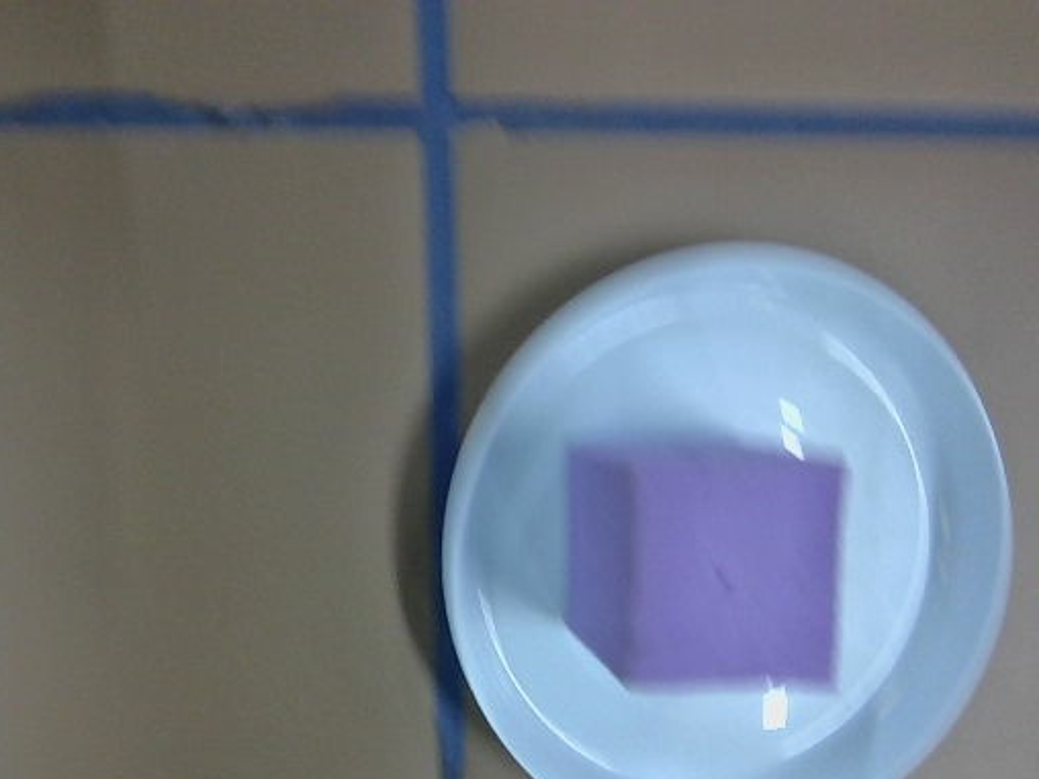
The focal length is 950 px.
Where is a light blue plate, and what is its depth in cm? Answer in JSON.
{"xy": [518, 675], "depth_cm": 31.6}
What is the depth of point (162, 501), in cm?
30.2
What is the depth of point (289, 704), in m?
0.315
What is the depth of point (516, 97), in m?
0.293
